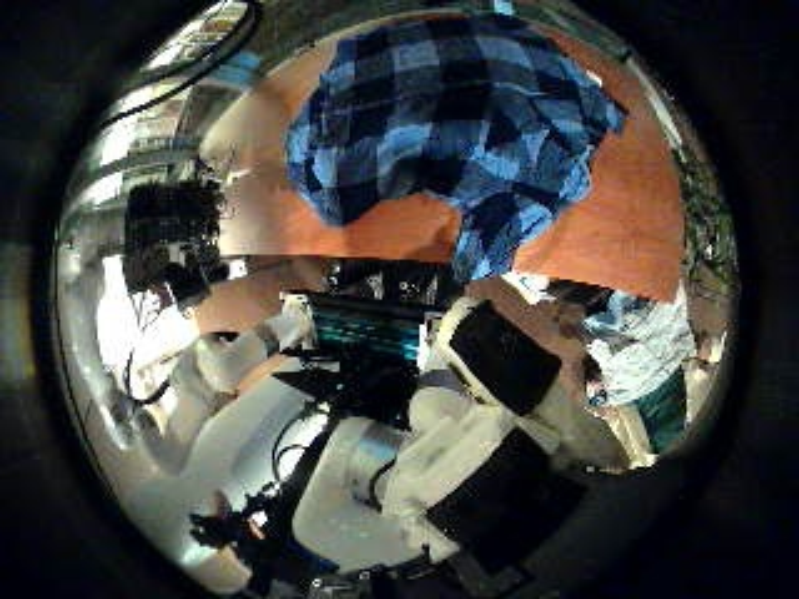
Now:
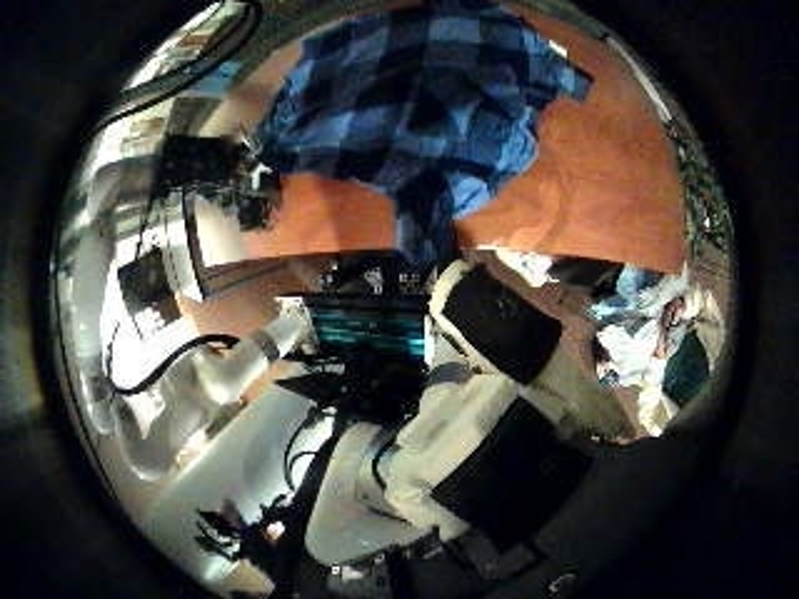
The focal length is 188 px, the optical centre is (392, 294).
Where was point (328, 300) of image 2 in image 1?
[330, 300]
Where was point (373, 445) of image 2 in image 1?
[364, 439]
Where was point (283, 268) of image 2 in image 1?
[287, 264]
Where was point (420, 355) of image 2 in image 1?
[413, 360]
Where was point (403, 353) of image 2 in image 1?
[397, 357]
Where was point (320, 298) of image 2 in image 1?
[323, 297]
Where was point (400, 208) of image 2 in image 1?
moved
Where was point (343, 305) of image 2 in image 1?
[344, 307]
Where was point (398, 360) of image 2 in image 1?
[392, 364]
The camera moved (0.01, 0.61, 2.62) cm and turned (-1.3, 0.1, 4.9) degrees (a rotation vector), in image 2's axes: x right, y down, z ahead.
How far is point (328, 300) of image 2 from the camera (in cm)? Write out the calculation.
Match in image 1: (330, 300)
Lens distortion: small
Corrected for the turn = (330, 300) rotated by (1.3, -0.1, -4.9) degrees = (330, 301)
Parallax in x = 330 - 328 = 2 px, too small to triangulate
Depth ≈ 47.1 cm
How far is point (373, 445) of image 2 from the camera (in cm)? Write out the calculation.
Match in image 1: (364, 439)
Lens distortion: too large to triangulate
Depth ≈ 16.1 cm
